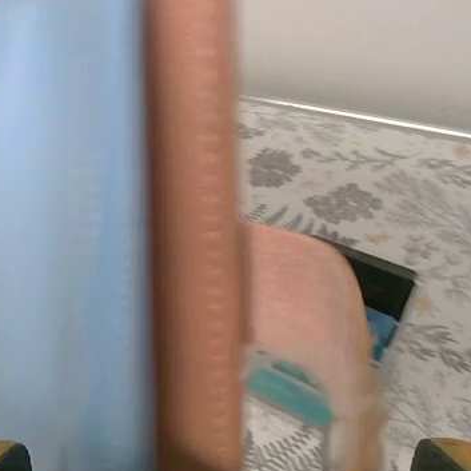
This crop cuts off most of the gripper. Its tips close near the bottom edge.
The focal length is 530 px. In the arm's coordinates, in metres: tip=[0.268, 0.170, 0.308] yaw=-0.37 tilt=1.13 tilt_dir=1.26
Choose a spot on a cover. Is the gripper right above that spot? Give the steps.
Cover: at (191, 250)
Spot straight below the gripper: (222, 466)
Gap right in the picture: about -0.001 m
Gap up in the picture: about 0.022 m
Picture right, in the arm's axes = (cos(yaw), sin(yaw)) = (cos(-0.37), sin(-0.37)) = (0.932, -0.362)
Picture up, in the arm's axes = (-sin(yaw), cos(yaw)) = (0.362, 0.932)
Move = gap right * picture right + gap up * picture up = -0.001 * (0.932, -0.362) + 0.022 * (0.362, 0.932) = (0.007, 0.021) m
Goal = tip + move = (0.268, 0.170) + (0.007, 0.021) = (0.275, 0.191) m
Distance to move = sqrt(0.007^2 + 0.021^2) = 0.022 m
Lined up (within 0.02 m)? 0.022 >= 0.02, so no
